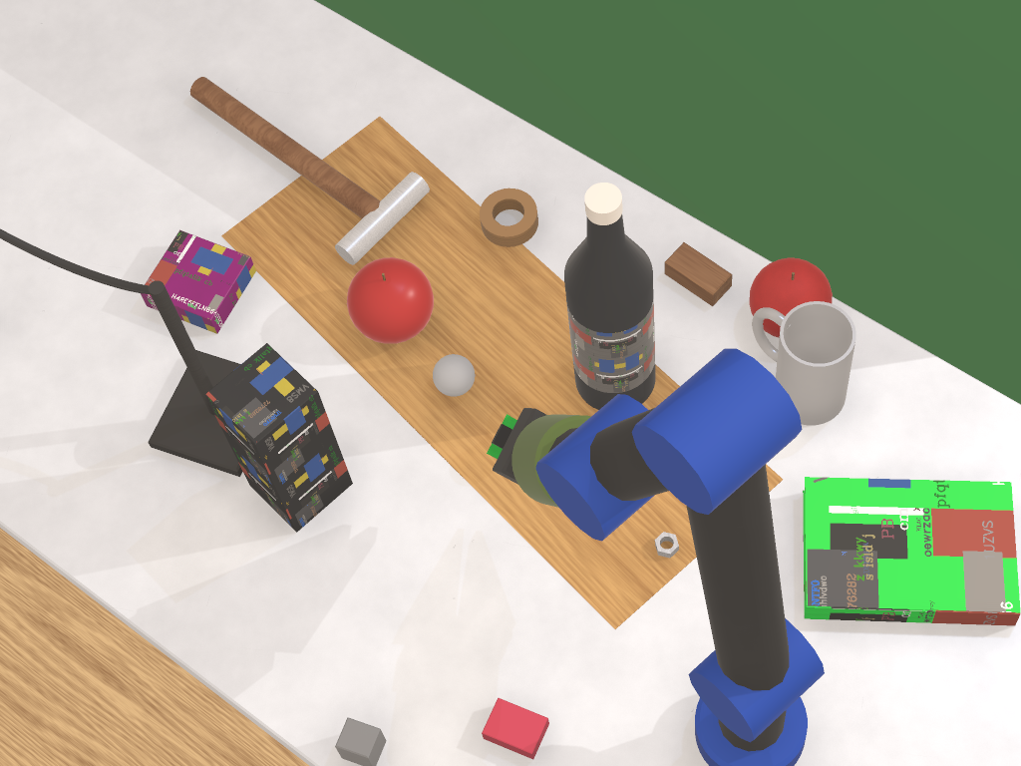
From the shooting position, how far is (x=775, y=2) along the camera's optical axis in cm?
192.1

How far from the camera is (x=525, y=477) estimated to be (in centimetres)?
136.0

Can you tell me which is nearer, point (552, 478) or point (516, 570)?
point (552, 478)

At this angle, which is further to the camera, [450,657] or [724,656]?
[450,657]

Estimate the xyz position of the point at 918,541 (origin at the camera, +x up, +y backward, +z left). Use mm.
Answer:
(-138, -1566, -355)

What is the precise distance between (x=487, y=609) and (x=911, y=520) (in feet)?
1.253

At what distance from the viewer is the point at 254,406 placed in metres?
1.507

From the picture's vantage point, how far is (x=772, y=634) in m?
1.296

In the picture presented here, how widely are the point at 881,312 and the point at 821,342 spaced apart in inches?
25.74

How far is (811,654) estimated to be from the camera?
137.3 cm

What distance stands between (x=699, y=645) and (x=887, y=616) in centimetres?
16.4

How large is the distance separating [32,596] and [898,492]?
1.393m

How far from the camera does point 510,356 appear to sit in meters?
1.719

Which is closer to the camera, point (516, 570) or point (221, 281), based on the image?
point (516, 570)

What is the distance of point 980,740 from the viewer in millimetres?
1508

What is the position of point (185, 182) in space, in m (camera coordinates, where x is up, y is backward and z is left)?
(0.206, -1.849, 0.334)

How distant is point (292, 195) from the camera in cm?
182.9

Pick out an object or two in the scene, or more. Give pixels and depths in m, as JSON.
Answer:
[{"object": "mug", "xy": [812, 343], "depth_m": 1.652}, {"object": "nut", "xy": [666, 538], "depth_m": 1.611}]
